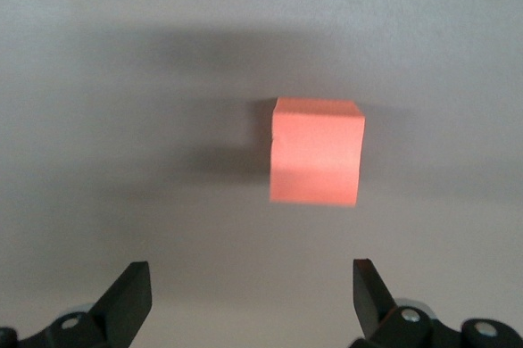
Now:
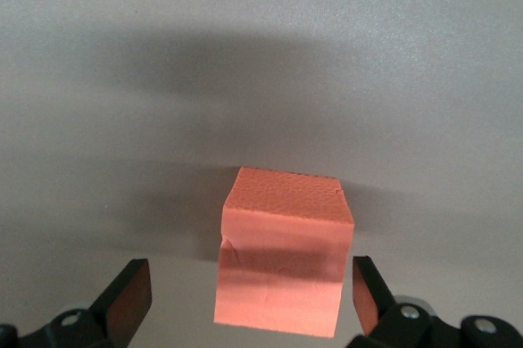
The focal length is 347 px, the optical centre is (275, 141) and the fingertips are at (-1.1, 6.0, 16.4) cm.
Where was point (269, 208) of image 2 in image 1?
[304, 112]
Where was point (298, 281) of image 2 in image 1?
[330, 160]
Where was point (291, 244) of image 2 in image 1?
[323, 135]
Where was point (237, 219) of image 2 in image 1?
[283, 120]
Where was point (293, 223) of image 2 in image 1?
[322, 120]
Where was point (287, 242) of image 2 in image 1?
[319, 133]
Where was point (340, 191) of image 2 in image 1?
[355, 106]
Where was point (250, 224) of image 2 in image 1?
[292, 123]
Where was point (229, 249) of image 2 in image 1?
[278, 142]
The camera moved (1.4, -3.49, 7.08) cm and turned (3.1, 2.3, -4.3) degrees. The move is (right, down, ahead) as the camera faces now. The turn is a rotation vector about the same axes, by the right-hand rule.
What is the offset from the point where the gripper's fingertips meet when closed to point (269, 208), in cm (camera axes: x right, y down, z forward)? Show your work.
In image 1: (304, 112)
Lens distortion: small
Without the rotation = (304, 112) rotated by (-3.1, -2.3, 4.3) degrees = (291, 133)
Parallax in y = 133 − 208 = -75 px
Pixels from centre = 133 − 141 = -8 px
Depth = (focal length × move down − pixels from centre × move ahead) ÷ parallax = (347 × (-3.49) − (-8) × 7.08) ÷ (-75) = (-1211.03 − (-56.64)) ÷ (-75) = -1154.39 ÷ (-75) = 15.4 cm
Right of the camera = (x − centre x) × depth ÷ focal length = (269 − 275) × 15.4 ÷ 347 = -0.3 cm
Down from the camera = (y − centre y) × depth ÷ focal length = (208 − 141) × 15.4 ÷ 347 = 3.0 cm
Offset = (right, down, depth) − fingertips = (-0.3, 3.0, 15.4) − (-1.1, 6.0, 16.4) = (0.8, -3.0, -1.0) cm
Would the fingertips close on that exact spot? no
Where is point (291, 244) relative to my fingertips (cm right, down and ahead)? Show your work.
In image 1: (323, 135)
Lens distortion: small
Without the rotation = (323, 135) rotated by (-3.1, -2.3, 4.3) degrees = (309, 157)
Parallax in y = 157 − 244 = -87 px
Pixels from centre = 157 − 141 = 16 px
Depth = (focal length × move down − pixels from centre × move ahead) ÷ parallax = (347 × (-3.49) − 16 × 7.08) ÷ (-87) = (-1211.03 − 113.28) ÷ (-87) = -1324.31 ÷ (-87) = 15.2 cm
Right of the camera = (x − centre x) × depth ÷ focal length = (291 − 275) × 15.2 ÷ 347 = 0.7 cm
Down from the camera = (y − centre y) × depth ÷ focal length = (244 − 141) × 15.2 ÷ 347 = 4.5 cm
Offset = (right, down, depth) − fingertips = (0.7, 4.5, 15.2) − (-1.1, 6.0, 16.4) = (1.8, -1.5, -1.2) cm
Would the fingertips close on that exact spot? maybe
